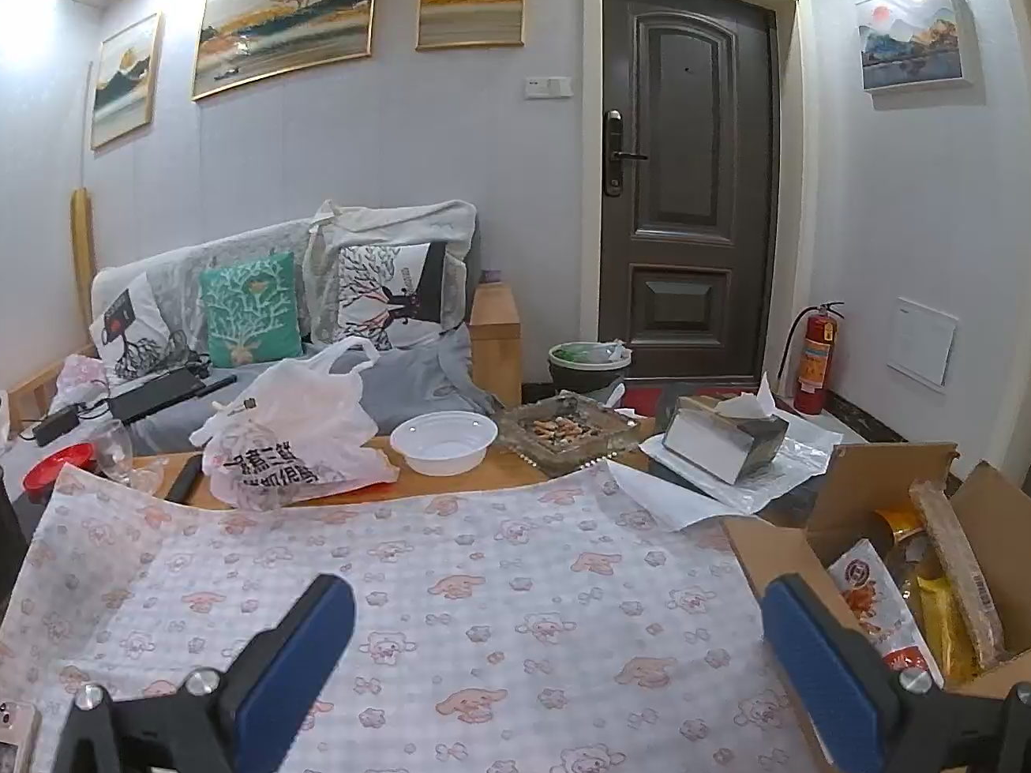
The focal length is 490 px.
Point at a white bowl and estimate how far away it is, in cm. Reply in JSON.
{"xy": [440, 441], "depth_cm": 63.1}
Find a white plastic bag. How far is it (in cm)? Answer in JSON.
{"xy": [286, 441], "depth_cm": 45.3}
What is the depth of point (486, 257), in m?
1.68
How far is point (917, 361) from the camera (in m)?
1.41
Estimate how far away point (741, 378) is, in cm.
231.8
